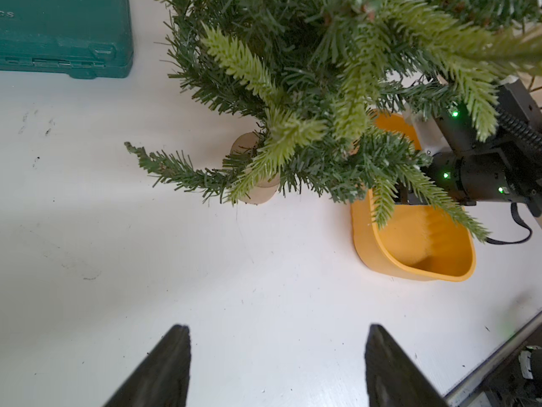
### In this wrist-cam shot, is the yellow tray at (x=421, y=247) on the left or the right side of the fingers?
Hmm, right.

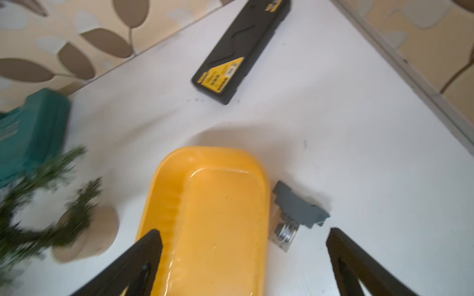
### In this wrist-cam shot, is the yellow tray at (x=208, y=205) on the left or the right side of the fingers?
Hmm, left.

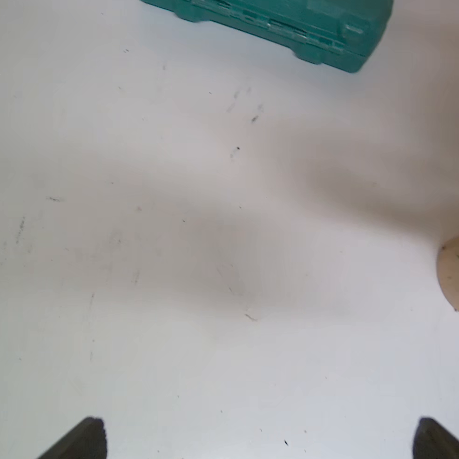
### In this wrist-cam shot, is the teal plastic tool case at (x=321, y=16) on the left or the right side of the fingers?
Hmm, right.

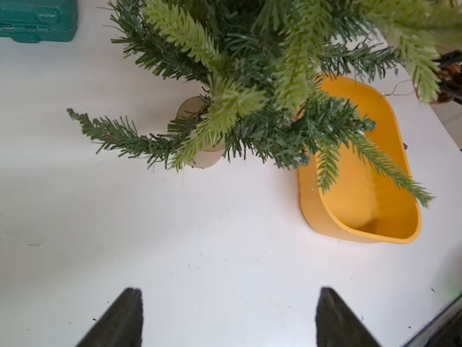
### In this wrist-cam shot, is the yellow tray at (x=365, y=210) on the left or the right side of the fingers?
Hmm, right.

